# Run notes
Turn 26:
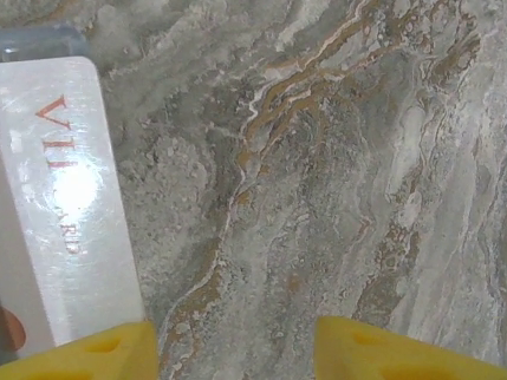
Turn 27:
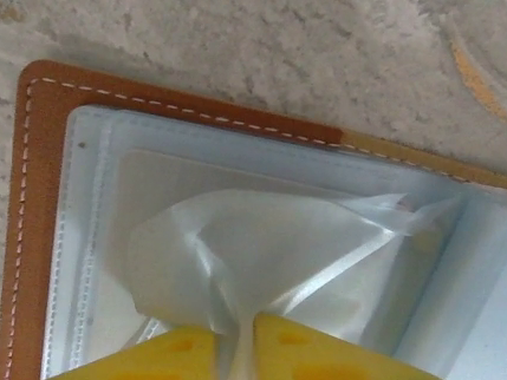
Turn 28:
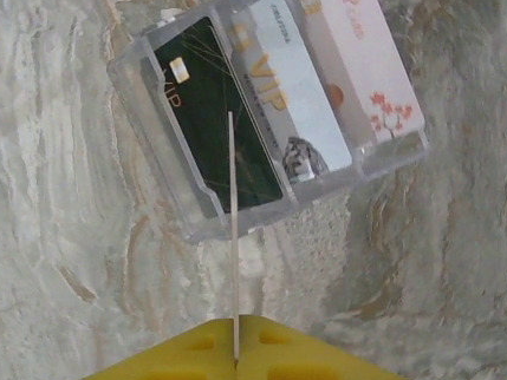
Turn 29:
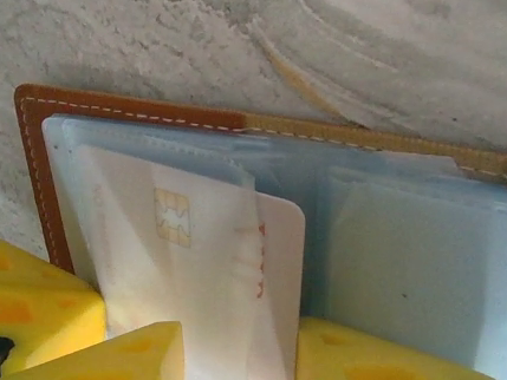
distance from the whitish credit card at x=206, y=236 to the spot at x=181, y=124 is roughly 2.3 cm
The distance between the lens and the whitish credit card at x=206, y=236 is 8.8 cm.
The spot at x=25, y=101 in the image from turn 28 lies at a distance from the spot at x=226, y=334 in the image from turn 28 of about 19.5 cm.
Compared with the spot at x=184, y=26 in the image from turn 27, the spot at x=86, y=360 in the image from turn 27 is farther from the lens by 2.5 cm.
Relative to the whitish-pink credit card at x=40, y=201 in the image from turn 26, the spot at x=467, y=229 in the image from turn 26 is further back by 15.6 cm.
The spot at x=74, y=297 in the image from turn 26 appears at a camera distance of 9.1 cm.
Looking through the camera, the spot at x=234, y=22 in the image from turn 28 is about 20.2 cm away.
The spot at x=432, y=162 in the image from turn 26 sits 21.2 cm from the camera.
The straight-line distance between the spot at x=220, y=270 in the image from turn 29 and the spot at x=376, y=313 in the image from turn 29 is 2.9 cm.
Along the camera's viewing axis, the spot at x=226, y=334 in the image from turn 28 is 8.4 cm out.
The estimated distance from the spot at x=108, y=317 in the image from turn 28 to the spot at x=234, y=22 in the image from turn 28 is 16.3 cm.
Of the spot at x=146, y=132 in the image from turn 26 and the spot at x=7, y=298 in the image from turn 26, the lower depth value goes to the spot at x=7, y=298 in the image from turn 26.
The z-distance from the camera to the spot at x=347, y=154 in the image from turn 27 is 8.7 cm.
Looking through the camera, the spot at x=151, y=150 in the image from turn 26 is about 15.0 cm away.
